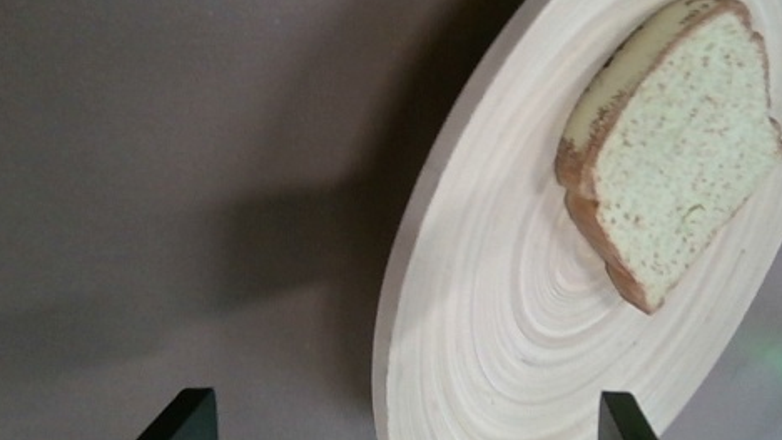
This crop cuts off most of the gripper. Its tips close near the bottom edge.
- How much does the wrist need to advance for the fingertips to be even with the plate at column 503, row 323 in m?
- Approx. 0.111 m.
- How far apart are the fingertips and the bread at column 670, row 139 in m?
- Around 0.167 m to the bread at column 670, row 139.
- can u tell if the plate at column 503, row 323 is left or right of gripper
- That's right.
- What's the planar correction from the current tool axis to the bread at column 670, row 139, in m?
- Go 0.103 m right and 0.071 m up.
